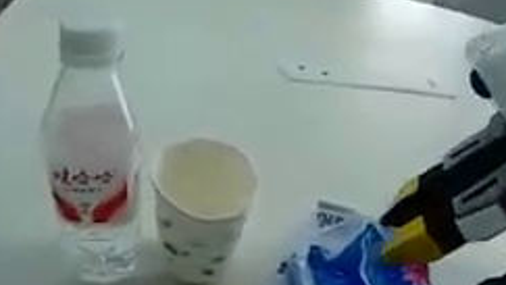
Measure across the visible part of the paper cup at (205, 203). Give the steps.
Actual span: about 9.7 cm
Edges: (205, 140), (205, 283)
Span in pixels = 283 - 140 = 143 px
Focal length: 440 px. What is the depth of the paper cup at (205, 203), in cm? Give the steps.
Distance from the camera = focal length * actual span / span in pixels = 440 * 9.7 / 143 = 29.8 cm
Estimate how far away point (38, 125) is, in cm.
39.5
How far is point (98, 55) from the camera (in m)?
0.188
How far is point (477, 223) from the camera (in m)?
0.243
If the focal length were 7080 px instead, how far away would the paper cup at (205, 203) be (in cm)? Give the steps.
Distance from the camera = focal length * actual span / span in pixels = 7080 * 9.7 / 143 = 480.3 cm
